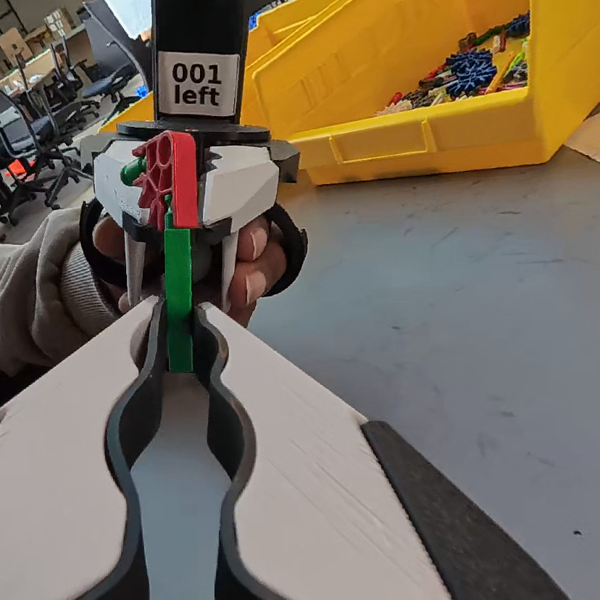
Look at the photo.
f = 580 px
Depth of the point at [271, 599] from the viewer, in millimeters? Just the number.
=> 65
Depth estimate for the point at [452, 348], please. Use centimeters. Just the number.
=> 28.8
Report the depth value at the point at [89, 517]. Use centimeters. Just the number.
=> 7.1
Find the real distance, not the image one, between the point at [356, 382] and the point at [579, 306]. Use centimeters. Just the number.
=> 9.8
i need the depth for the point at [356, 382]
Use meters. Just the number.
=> 0.291
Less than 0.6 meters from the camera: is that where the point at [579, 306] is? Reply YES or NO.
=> YES
